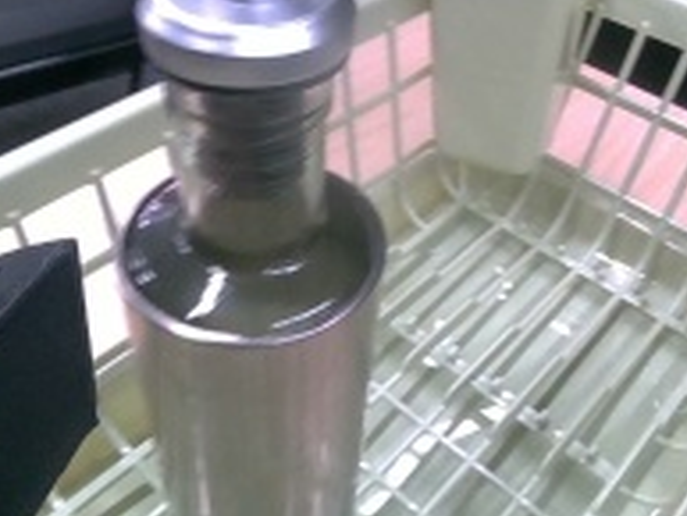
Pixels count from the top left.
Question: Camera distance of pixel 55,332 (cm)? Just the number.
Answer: 8.8

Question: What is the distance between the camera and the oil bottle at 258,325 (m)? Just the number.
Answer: 0.144

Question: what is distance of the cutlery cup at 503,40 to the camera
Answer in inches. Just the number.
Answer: 12.9

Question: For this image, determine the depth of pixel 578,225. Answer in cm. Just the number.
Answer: 39.4

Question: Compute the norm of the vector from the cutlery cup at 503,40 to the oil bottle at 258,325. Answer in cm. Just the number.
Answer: 22.9

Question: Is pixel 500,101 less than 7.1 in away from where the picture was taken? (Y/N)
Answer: N

